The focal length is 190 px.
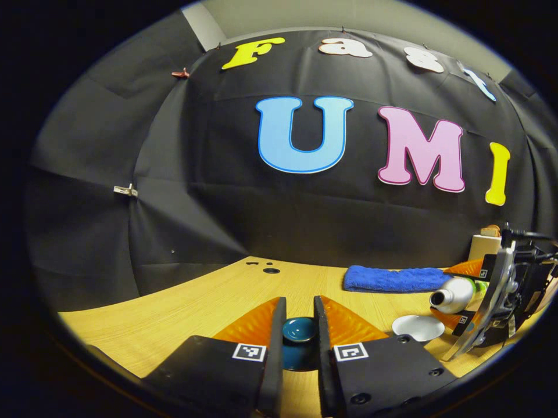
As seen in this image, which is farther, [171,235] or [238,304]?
[171,235]

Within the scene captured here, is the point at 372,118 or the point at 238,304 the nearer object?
the point at 238,304

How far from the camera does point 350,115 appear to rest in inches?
20.83

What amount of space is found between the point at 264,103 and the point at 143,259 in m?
0.783

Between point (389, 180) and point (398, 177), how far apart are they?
0.110ft

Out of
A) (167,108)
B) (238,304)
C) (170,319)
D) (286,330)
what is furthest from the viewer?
(167,108)

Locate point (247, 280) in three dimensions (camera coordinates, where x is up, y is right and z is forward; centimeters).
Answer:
(-21.1, -8.6, 45.4)

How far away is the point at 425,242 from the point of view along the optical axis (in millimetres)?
503

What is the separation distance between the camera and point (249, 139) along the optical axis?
24.28 inches

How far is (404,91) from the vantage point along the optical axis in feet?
1.508

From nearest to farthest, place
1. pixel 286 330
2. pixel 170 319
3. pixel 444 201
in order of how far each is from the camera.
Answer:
pixel 286 330
pixel 170 319
pixel 444 201

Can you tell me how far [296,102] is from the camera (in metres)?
0.566

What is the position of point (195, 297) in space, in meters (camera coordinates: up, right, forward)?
(-0.194, -0.170, 0.303)

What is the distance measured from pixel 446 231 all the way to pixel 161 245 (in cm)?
105.2

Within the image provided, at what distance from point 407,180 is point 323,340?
1.988 feet

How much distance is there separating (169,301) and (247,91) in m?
0.818

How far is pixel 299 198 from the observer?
1.985ft

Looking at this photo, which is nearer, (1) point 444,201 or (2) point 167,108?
(1) point 444,201

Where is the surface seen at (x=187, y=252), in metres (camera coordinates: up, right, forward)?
(-0.187, -0.359, 0.644)

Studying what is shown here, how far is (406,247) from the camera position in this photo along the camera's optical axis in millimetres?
527

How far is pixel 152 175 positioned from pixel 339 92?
75.6 centimetres

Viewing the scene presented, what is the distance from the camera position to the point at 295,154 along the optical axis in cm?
57.7

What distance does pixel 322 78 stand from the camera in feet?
1.784
